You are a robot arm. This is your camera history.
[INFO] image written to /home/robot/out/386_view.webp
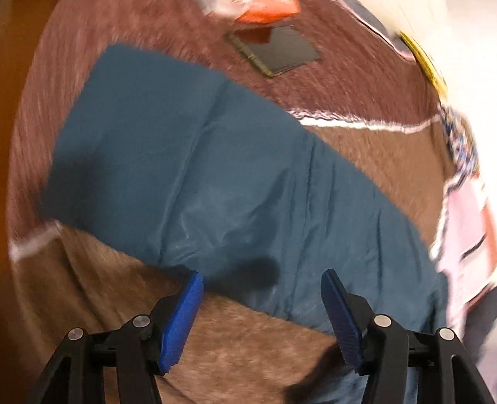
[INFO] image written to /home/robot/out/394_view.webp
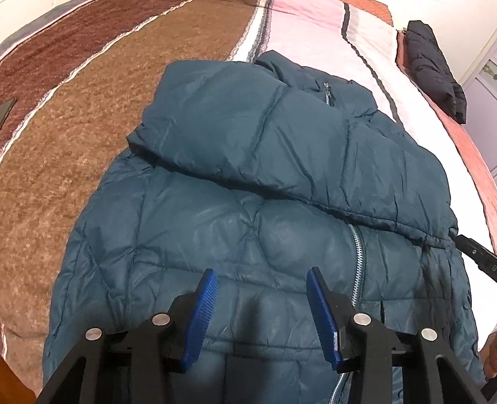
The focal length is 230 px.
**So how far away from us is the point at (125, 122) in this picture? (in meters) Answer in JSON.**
{"answer_m": 0.246}

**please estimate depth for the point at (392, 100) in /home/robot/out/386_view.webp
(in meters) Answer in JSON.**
{"answer_m": 0.405}

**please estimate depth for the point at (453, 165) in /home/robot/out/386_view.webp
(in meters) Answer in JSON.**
{"answer_m": 0.785}

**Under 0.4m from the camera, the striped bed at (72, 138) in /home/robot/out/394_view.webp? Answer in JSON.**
{"answer": true}

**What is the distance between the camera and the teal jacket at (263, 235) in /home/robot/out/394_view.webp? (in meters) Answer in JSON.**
{"answer_m": 0.185}

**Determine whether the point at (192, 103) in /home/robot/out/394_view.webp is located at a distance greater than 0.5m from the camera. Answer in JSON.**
{"answer": false}

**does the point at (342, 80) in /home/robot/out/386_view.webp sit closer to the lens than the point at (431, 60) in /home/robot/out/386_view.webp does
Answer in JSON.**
{"answer": true}

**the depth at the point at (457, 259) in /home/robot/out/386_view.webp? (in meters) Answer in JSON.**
{"answer_m": 0.562}

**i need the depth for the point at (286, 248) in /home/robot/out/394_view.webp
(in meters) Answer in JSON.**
{"answer_m": 0.183}

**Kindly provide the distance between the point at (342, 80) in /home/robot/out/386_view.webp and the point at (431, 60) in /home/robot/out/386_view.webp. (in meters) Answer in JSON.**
{"answer_m": 1.082}

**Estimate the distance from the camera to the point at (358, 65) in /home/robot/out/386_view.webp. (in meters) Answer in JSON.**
{"answer_m": 0.324}

